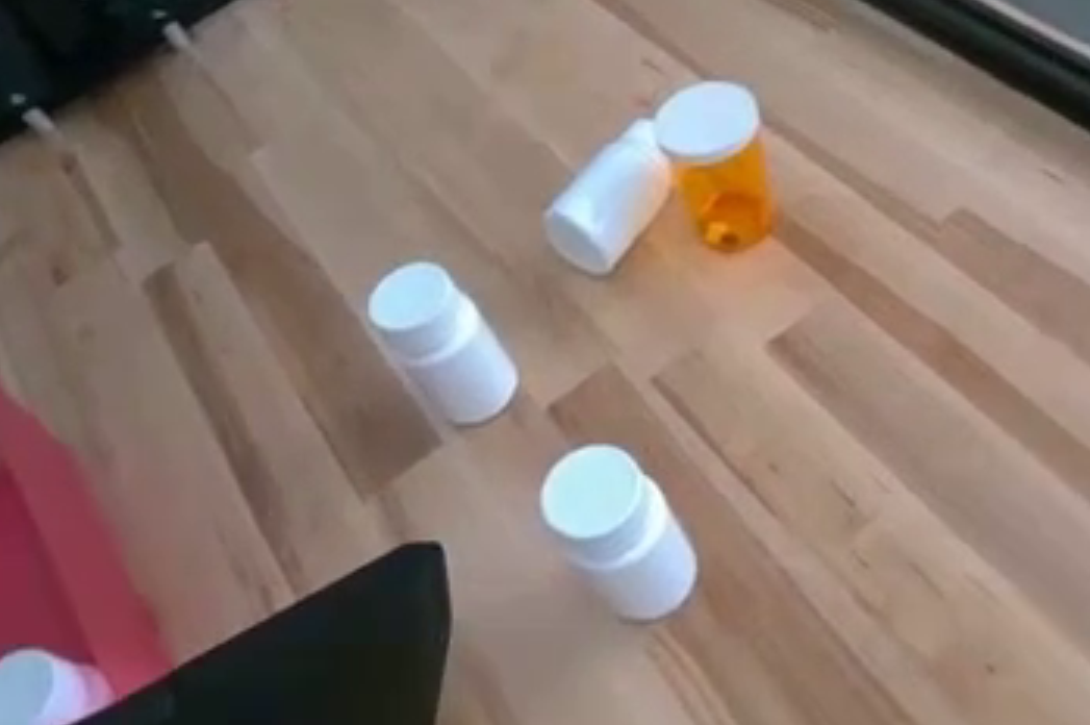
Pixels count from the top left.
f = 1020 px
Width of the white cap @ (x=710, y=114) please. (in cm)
4.5
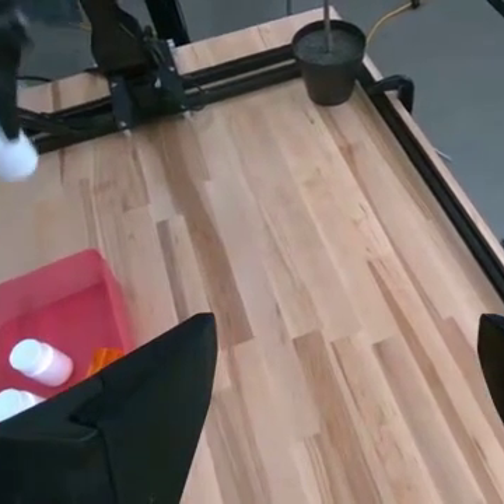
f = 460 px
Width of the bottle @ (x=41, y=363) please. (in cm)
4.0
